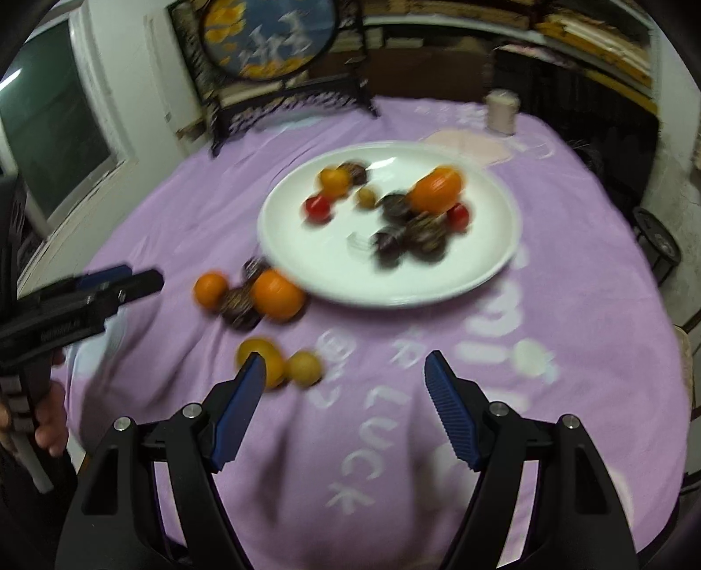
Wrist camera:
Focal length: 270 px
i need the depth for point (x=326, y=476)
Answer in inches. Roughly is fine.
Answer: 5in
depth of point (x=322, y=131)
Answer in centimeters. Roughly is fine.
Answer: 48cm
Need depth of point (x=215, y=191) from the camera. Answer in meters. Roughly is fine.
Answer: 0.37m
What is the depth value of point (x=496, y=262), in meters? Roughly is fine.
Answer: 0.18m
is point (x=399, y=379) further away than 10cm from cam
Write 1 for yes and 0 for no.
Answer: 1
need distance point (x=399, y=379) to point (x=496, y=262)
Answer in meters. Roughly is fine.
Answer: 0.11m
